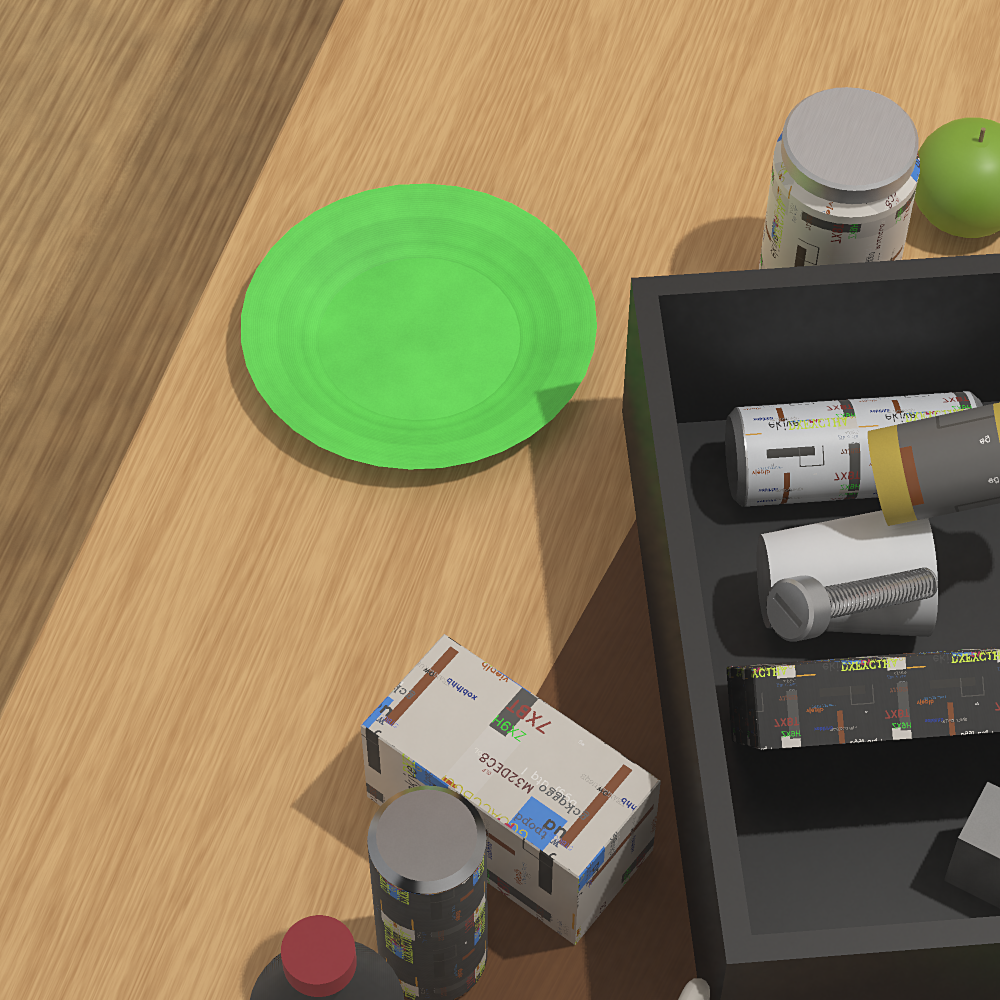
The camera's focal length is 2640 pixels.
Distance between the spot at pixel x=622, y=872 and the plate at x=418, y=326 please
1.2 feet
What depth would a depth sensor at the camera report for the plate at x=418, y=326?
4.9 feet
distance camera the can at x=430, y=891
3.8 feet
What distance separates the box at x=519, y=783 from the camera?
4.1 feet
Compute the depth of the spot at pixel x=455, y=971 in camera coordinates.
4.1 feet
